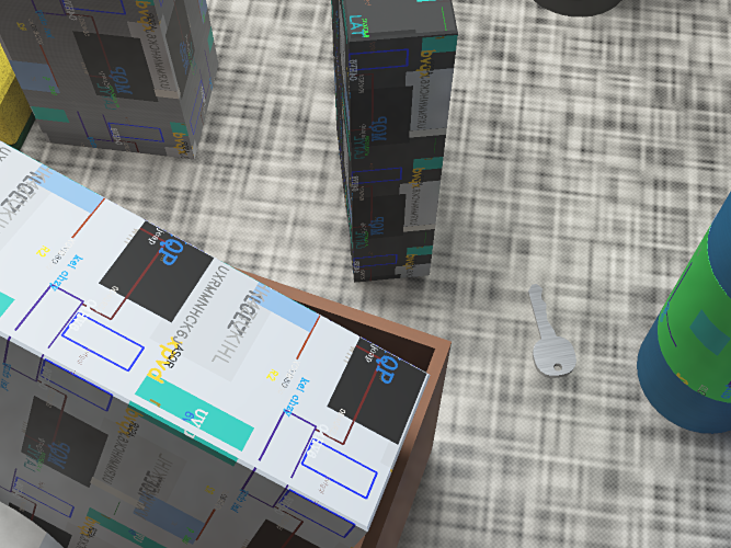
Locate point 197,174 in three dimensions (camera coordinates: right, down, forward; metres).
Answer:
(-0.086, -0.051, 0.539)

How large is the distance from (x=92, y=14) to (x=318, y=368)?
0.226 m

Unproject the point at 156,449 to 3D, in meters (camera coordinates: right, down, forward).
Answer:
(-0.058, 0.049, 0.290)

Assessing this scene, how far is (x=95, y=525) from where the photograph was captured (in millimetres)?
337

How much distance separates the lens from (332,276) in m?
0.511

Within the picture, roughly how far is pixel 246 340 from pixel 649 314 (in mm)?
264

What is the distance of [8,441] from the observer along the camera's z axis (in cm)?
31.7

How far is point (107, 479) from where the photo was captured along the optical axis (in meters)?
0.312

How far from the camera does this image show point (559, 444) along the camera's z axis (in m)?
0.472

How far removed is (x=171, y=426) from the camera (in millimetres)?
279

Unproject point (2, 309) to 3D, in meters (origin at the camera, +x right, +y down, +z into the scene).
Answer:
(-0.097, 0.010, 0.281)

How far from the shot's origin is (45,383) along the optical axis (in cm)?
28.6

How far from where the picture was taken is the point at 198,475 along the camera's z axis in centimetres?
29.2

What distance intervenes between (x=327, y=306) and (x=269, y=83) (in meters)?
0.229

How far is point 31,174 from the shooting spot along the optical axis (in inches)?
12.17
